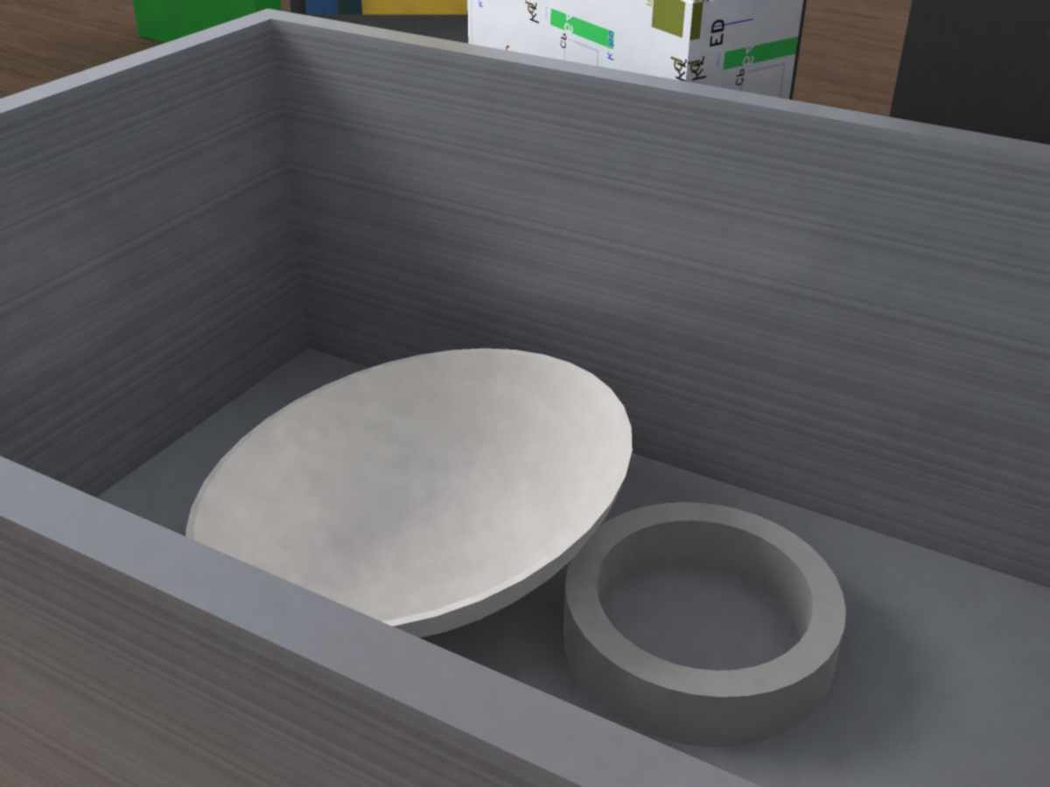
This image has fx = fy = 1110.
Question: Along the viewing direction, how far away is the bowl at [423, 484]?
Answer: 46.5cm

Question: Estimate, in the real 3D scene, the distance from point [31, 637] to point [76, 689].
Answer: 1.4cm

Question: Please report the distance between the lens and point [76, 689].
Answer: 22.3cm

